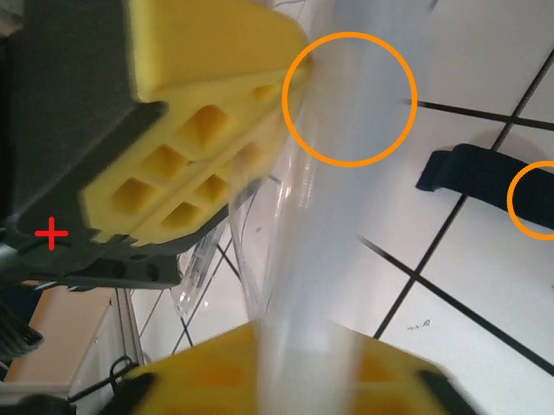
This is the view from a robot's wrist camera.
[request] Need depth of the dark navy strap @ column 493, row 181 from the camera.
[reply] around 6.7 in
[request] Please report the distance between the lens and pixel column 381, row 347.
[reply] around 2.8 in
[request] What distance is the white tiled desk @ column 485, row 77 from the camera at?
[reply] around 7.9 in
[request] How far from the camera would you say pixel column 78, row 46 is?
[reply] around 2.6 in
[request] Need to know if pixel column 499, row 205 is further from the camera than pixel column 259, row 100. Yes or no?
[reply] yes
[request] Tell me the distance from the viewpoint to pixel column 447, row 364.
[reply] around 6.7 in
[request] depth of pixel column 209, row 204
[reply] around 3.7 in
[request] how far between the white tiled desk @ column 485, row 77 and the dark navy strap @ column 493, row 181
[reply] around 2.9 in
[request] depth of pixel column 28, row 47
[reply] around 2.8 in
